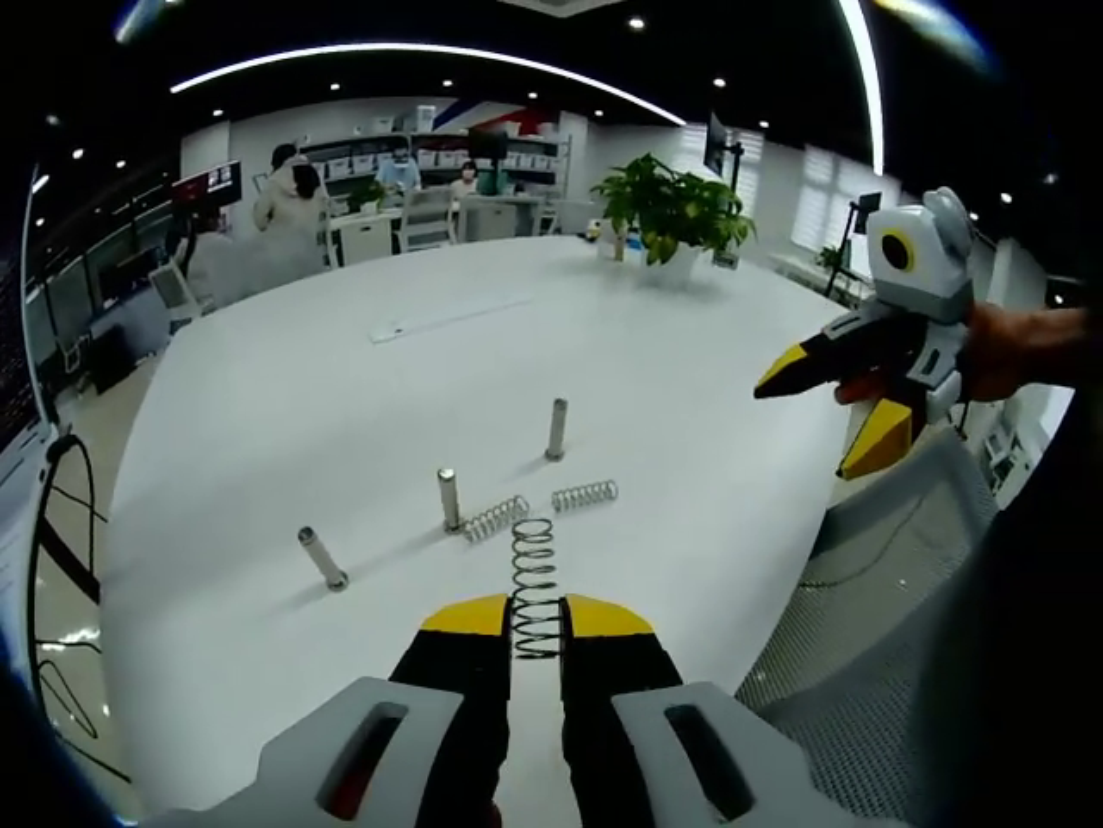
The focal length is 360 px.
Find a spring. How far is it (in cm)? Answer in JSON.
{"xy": [510, 509], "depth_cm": 27.4}
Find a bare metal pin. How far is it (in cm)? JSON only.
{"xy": [554, 452], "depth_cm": 32.1}
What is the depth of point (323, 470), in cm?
29.0
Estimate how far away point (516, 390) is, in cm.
40.7
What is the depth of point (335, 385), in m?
0.396
